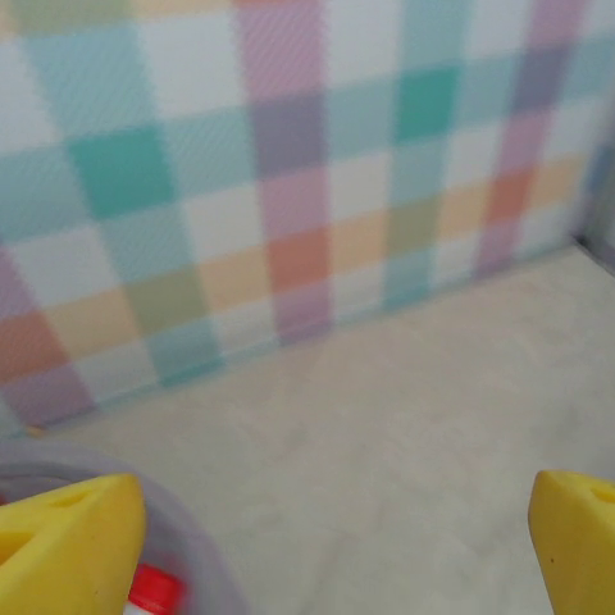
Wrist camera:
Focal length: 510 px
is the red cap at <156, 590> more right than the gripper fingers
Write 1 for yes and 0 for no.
0
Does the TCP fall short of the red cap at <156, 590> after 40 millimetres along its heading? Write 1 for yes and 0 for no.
1
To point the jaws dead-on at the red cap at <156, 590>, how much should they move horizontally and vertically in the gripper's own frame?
left: 88 millimetres / down: 165 millimetres
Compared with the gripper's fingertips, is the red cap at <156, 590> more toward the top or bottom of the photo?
bottom
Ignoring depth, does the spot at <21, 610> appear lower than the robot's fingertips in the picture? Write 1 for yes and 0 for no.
1
